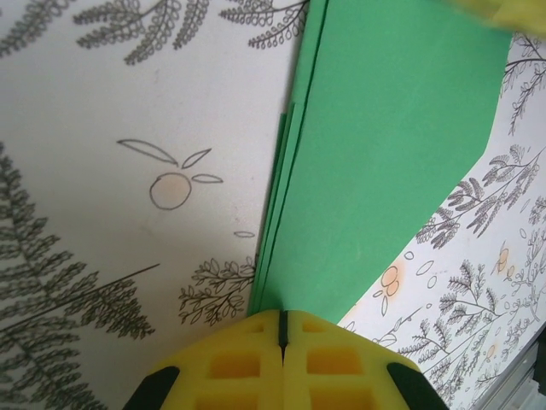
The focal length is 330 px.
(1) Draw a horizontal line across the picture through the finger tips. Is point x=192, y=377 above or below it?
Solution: Below.
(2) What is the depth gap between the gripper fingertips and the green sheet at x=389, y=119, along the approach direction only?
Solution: 3.3cm.
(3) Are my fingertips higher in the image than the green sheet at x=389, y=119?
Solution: No.
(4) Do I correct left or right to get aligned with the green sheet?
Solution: Right.
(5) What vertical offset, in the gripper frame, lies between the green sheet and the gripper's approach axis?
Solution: Up by 5.1cm.
